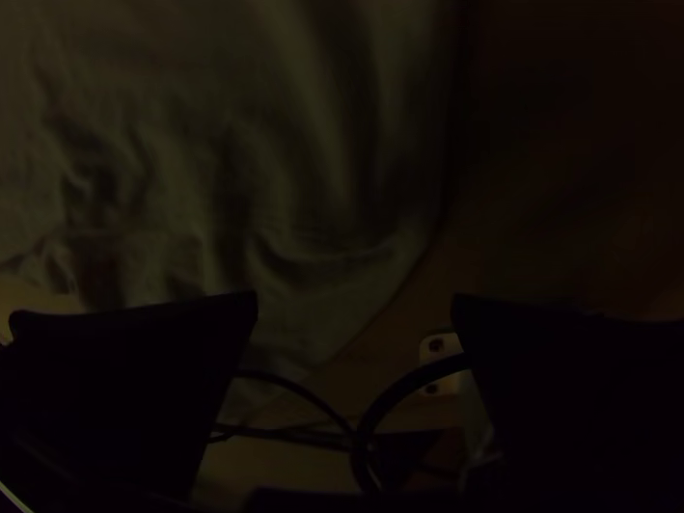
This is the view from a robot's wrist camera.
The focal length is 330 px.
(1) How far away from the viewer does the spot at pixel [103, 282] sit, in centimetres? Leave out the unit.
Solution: 15.9
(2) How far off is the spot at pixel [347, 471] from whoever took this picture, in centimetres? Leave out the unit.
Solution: 27.1
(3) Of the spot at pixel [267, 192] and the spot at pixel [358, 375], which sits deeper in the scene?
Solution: spot at pixel [358, 375]
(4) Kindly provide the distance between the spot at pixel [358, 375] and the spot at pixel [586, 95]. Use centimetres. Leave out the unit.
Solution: 18.0
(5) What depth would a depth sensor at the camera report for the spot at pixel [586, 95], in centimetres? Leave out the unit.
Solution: 9.2
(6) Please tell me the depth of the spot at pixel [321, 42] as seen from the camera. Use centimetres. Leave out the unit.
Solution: 9.4
